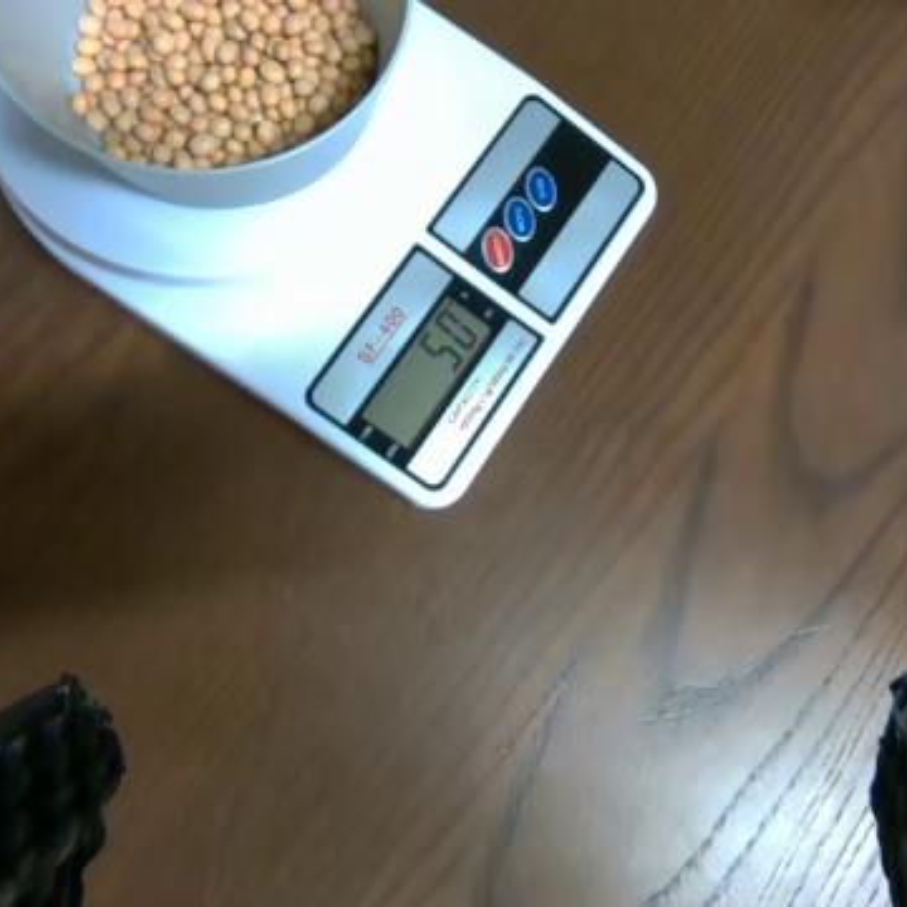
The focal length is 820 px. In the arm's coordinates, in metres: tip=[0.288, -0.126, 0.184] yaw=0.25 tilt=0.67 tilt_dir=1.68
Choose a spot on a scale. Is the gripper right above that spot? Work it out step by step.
Scale: at (444, 328)
Where the gripper would land: (433, 663)
Offset right in the image ≈ -0.001 m
Offset up in the image ≈ 0.113 m
Image right, in the arm's axes = (cos(yaw), sin(yaw)) = (cos(0.25), sin(0.25)) = (0.969, 0.247)
Image up, in the arm's axes = (-sin(yaw), cos(yaw)) = (-0.247, 0.969)
Move = offset right × image right + offset up × image up = -0.001 × (0.969, 0.247) + 0.113 × (-0.247, 0.969) = (-0.029, 0.109) m
Goal = tip + move = (0.288, -0.126) + (-0.029, 0.109) = (0.259, -0.017) m
Length of the move = √((-0.029)² + 0.109²) = 0.113 m
Lined up (within 0.02 m)? 0.113 ≥ 0.02, so no
